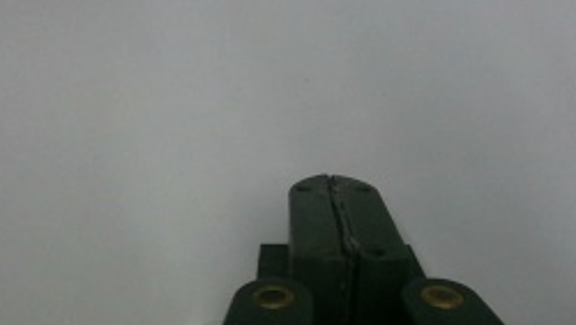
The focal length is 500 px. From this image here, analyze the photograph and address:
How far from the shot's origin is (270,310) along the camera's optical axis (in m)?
0.07

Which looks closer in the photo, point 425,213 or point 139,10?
point 425,213

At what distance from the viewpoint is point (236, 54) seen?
0.13m

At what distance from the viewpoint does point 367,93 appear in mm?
127

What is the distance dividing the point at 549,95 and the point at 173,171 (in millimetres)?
94

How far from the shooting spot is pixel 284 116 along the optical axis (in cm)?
12.5

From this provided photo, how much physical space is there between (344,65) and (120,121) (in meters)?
0.06

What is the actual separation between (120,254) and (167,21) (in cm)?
6.3

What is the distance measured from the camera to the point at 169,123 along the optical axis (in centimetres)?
12.6

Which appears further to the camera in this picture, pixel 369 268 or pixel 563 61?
pixel 563 61

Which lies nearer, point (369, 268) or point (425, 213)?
point (369, 268)

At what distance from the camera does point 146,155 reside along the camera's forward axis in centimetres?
12.2

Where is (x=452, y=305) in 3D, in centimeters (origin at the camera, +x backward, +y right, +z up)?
(-6.8, 2.3, -2.0)

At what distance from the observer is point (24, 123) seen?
4.99 inches

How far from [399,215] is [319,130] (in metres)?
0.03

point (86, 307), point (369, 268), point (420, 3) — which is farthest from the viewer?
point (420, 3)

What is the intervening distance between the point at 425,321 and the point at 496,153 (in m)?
0.07

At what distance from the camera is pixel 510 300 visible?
0.353 feet

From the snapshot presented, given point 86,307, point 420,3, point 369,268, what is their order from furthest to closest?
point 420,3
point 86,307
point 369,268

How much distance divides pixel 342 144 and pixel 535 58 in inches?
2.16

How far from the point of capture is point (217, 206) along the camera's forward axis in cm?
11.7

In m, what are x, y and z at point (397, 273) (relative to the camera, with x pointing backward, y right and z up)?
(-0.074, 0.016, -0.017)

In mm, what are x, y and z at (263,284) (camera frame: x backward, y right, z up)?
(-72, -4, -18)
